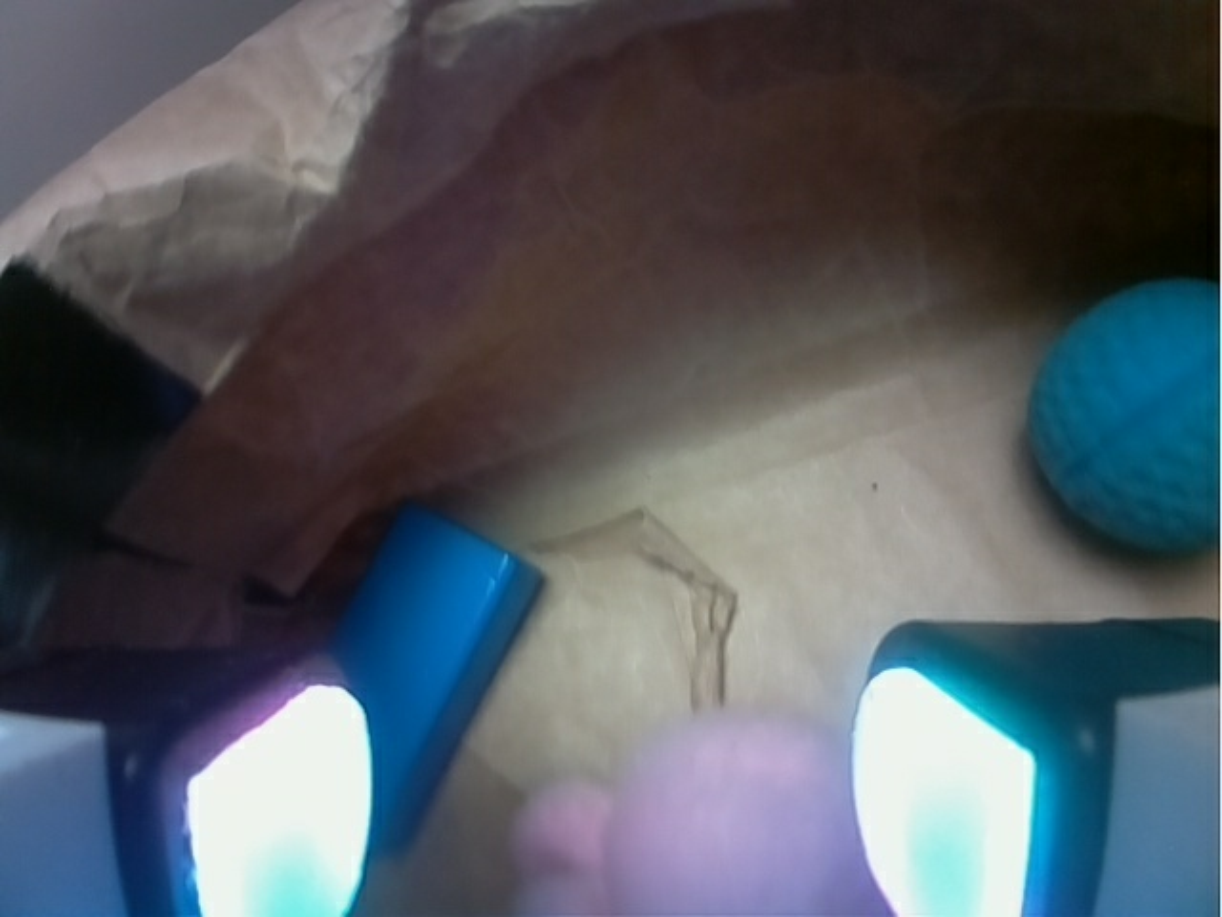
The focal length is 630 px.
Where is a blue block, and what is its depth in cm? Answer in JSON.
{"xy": [443, 639], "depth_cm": 12.9}
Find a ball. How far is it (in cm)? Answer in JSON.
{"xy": [1138, 409], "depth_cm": 8.7}
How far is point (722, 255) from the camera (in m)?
0.120
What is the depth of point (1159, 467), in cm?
8.6
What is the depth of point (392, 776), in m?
0.122
